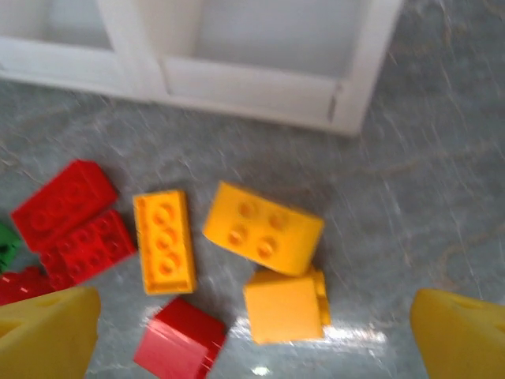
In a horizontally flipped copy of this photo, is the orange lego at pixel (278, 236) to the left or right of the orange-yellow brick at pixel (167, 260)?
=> Left
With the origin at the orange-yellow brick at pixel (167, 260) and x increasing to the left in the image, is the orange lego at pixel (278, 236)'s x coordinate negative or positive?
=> Negative
